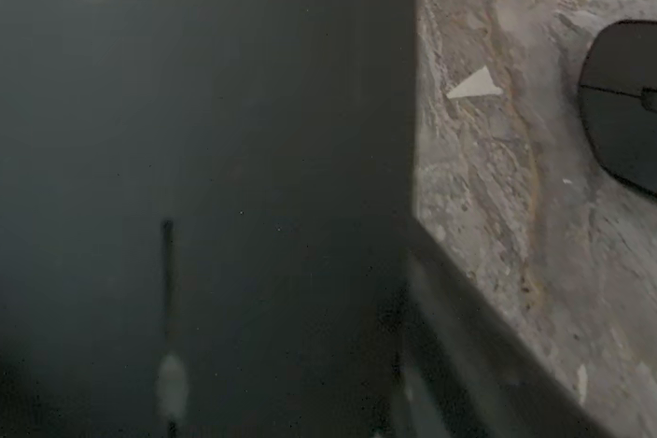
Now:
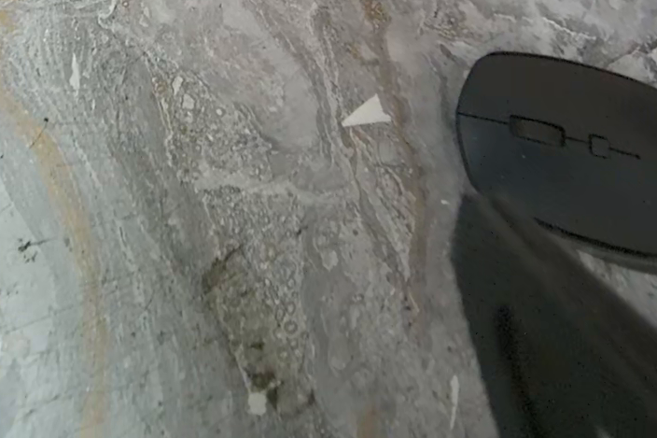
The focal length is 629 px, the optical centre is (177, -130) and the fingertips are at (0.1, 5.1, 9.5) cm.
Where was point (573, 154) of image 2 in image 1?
out of view
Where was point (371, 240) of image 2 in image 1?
[483, 217]
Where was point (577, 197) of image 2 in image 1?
out of view
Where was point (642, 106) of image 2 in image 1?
out of view
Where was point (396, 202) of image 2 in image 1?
[510, 178]
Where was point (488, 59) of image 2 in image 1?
[615, 28]
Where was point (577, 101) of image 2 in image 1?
out of view
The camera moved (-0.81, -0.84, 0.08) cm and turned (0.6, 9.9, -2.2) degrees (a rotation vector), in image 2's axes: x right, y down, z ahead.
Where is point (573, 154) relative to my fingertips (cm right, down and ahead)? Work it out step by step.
Same point in image 1: out of view, so can't triangulate
Depth by eye ≈ 21.6 cm
Right of the camera ≈ 13.7 cm
Down from the camera ≈ 9.1 cm
From the fingertips = (right, down, depth) − fingertips = (13.7, 9.1, 21.6) − (0.1, 5.1, 9.5) = (13.6, 4.0, 12.1) cm
If I closed now, would that point be between the fingertips? no
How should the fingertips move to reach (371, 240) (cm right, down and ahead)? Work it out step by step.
Same point in image 1: (483, 217)
Lens distortion: small, but non-square pixels can throw off triangulation
Depth by eye ≈ 22.0 cm
Right of the camera ≈ 6.9 cm
Down from the camera ≈ 12.1 cm
From the fingertips = (right, down, depth) − fingertips = (6.9, 12.1, 22.0) − (0.1, 5.1, 9.5) = (6.8, 7.0, 12.5) cm
If I closed now, would that point be between the fingertips? no
